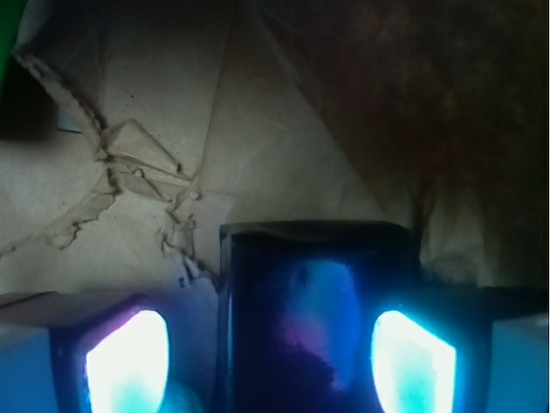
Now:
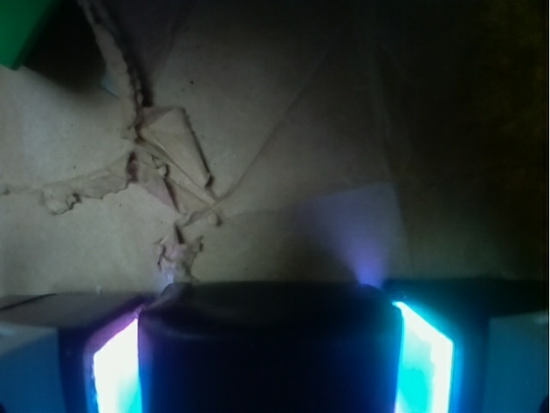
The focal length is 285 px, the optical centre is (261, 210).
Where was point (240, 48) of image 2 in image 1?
[159, 56]
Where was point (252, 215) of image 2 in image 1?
[223, 181]
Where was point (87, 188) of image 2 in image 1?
[82, 214]
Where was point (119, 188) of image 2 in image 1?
[109, 204]
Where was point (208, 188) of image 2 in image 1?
[180, 172]
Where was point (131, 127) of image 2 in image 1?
[99, 149]
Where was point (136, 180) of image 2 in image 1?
[120, 191]
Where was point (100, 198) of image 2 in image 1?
[96, 218]
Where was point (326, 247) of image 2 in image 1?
[290, 182]
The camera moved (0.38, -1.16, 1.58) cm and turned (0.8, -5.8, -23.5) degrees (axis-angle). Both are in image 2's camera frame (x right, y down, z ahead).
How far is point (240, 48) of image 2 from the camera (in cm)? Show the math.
Same point in image 1: (159, 56)
Lens distortion: small
Without the rotation = (159, 56) rotated by (-0.8, 5.8, 23.5) degrees = (257, 43)
Disparity in x = 257 - 240 = 17 px
Pixels from centre = 257 - 261 = -4 px
Depth = (focal length * move right - pixels from centre * move ahead) / disparity = (285 * 0.38 - (-4) * 1.58) / 17 = (108.3 - (-6.32)) / 17 = 114.62 / 17 = 6.7 cm
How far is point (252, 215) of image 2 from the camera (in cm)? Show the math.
Same point in image 1: (223, 181)
Lens distortion: small
Without the rotation = (223, 181) rotated by (-0.8, 5.8, 23.5) degrees = (265, 178)
Disparity in y = 178 - 215 = -37 px
Pixels from centre = 178 - 210 = -32 px
Depth = (focal length * move down - pixels from centre * move ahead) / disparity = (285 * (-1.16) - (-32) * 1.58) / (-37) = (-330.6 - (-50.56)) / (-37) = -280.04 / (-37) = 7.6 cm
